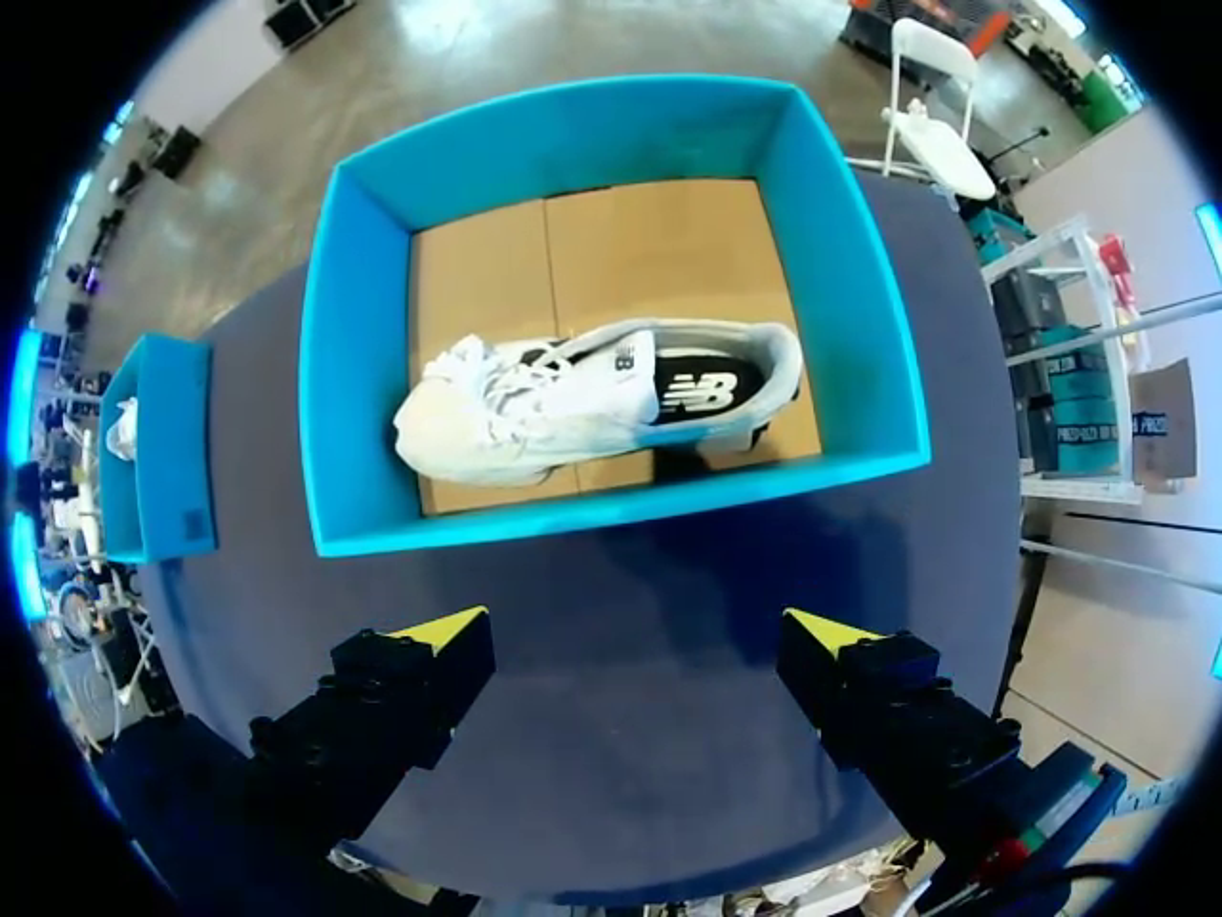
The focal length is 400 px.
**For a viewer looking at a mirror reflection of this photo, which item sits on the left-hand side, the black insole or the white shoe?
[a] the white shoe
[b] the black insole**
[b]

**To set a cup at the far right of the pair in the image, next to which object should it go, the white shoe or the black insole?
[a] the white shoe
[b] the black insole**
[b]

